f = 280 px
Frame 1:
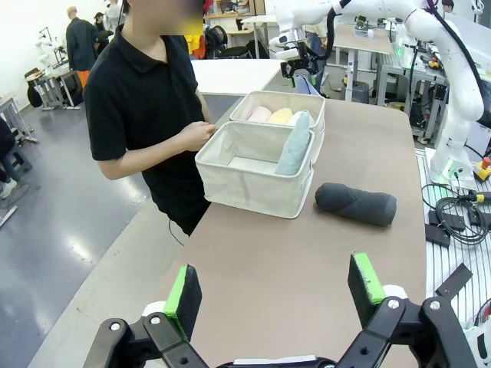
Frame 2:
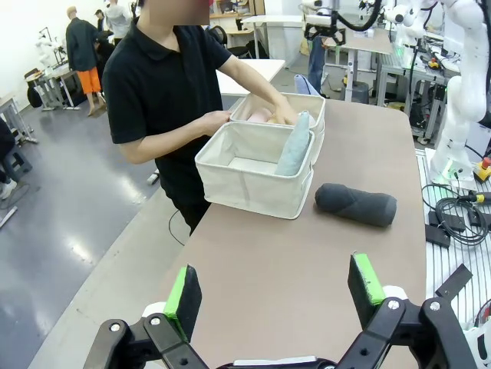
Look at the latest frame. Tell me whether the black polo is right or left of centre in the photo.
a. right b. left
b

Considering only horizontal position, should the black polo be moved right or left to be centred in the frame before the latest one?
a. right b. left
a

